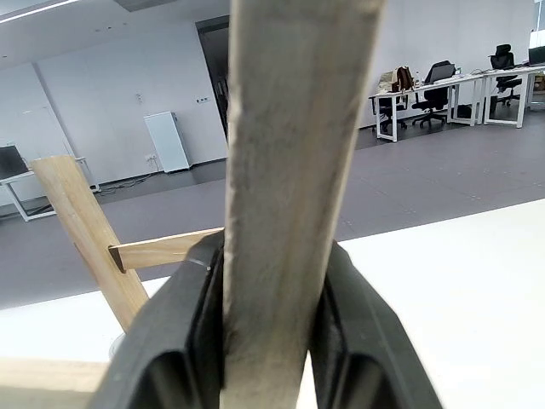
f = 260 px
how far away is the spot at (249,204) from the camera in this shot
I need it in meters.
0.055 meters

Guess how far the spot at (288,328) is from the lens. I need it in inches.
2.6 inches

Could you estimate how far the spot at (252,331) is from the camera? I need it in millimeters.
65 millimeters

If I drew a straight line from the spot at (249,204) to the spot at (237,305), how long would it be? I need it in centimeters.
2.5 centimeters

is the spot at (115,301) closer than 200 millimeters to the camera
Nope

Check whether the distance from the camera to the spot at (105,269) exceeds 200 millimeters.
Yep

